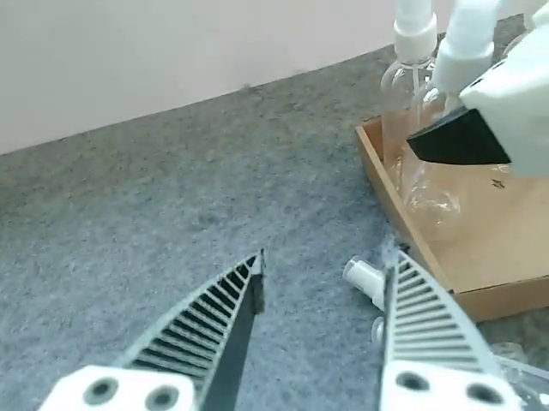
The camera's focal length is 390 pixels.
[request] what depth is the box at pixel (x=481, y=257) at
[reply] The camera is 24.0 cm from the box at pixel (x=481, y=257).
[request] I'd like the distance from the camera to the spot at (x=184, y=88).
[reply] Close to 45.4 cm.
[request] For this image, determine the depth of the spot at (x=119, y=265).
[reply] The camera is 31.4 cm from the spot at (x=119, y=265).
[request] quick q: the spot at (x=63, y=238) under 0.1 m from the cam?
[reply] no
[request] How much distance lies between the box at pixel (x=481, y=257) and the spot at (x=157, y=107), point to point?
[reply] About 38.2 cm, straight-line.
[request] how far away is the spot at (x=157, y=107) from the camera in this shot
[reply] I'd say 46.7 cm.
